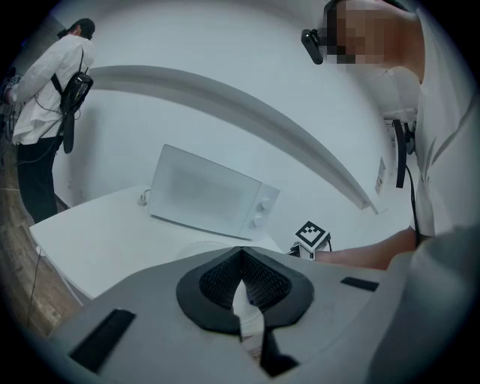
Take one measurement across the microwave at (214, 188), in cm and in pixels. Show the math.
True span ≈ 24.5 cm
Edge pixels: (201, 229), (222, 165)
Span in the image = √((222 - 201)² + (229 - 165)²) = 67 px
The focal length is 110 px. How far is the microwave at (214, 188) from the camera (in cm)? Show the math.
Distance = focal length · true span / span in the image = 110 · 24.5 / 67 = 40.2 cm
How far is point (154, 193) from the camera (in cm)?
32.9
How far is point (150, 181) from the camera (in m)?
0.70
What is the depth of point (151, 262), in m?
0.20
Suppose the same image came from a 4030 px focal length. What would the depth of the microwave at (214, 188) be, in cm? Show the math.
Distance = focal length · true span / span in the image = 4030 · 24.5 / 67 = 1473.7 cm
